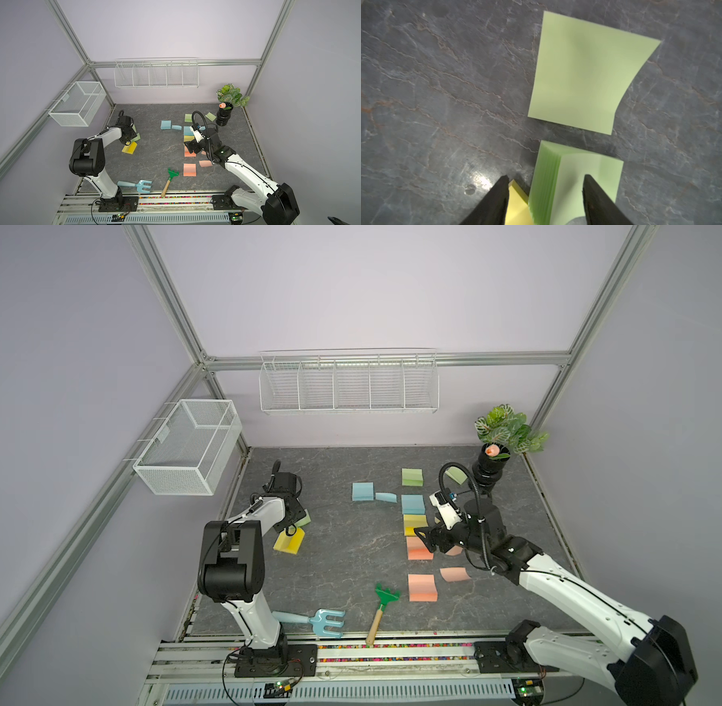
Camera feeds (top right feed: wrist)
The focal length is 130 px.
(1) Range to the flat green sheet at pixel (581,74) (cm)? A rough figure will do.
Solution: 11 centimeters
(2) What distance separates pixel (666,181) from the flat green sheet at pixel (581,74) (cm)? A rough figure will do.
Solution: 13 centimeters
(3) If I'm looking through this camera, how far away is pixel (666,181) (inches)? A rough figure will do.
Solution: 5 inches
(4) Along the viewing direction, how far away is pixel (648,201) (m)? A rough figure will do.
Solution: 0.13 meters
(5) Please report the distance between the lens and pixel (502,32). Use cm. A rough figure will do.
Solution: 12 centimeters
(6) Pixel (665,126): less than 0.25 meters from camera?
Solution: Yes
